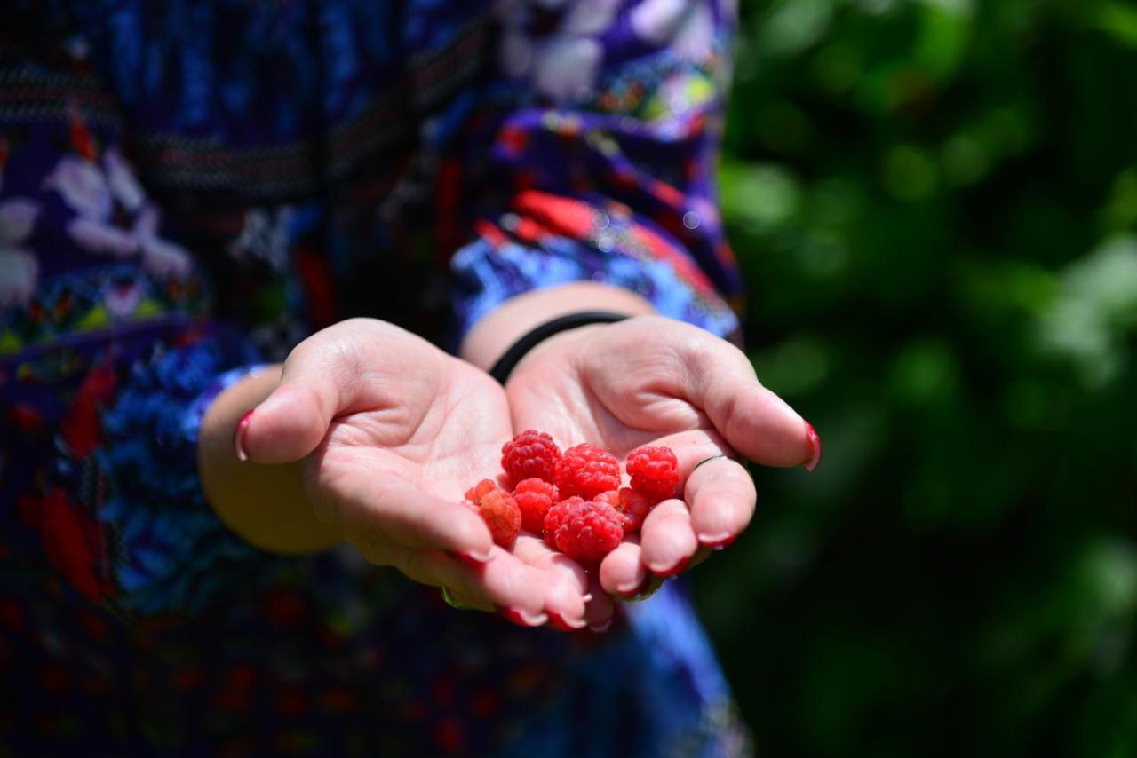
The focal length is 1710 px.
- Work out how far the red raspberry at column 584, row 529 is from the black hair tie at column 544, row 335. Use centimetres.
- 9.2 cm.
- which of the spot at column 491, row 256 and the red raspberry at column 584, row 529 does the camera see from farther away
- The spot at column 491, row 256.
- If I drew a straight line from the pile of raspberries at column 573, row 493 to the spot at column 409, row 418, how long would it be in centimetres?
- 5.3 cm.
